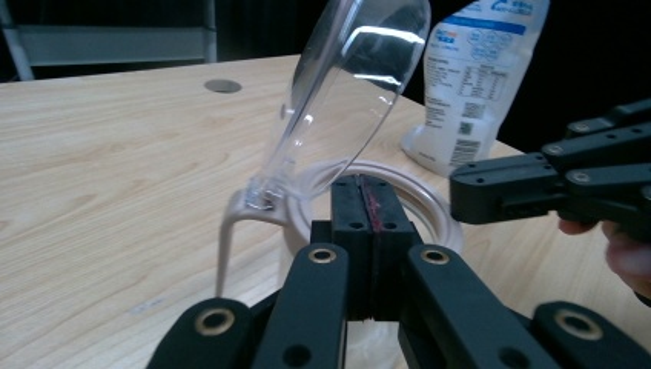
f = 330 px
delta depth the surface at (479, 54) vs the surface at (415, 320) (centimeters)? Reply in plain English.
Answer: It's 23.4 centimetres farther away.
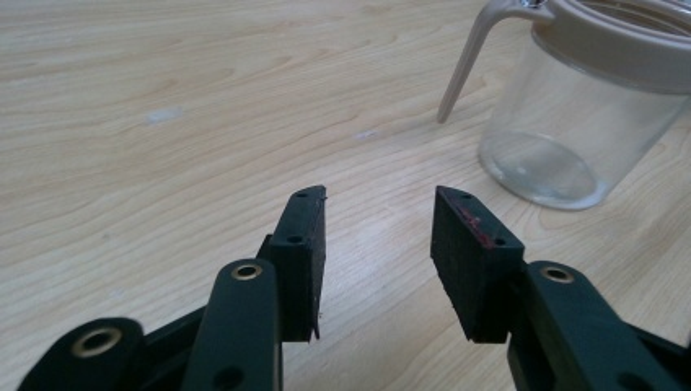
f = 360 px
delta depth the surface at (194, 274) vs the surface at (514, 269) (centimeters)? Reply in plain English.
Answer: It's 7.4 centimetres farther away.
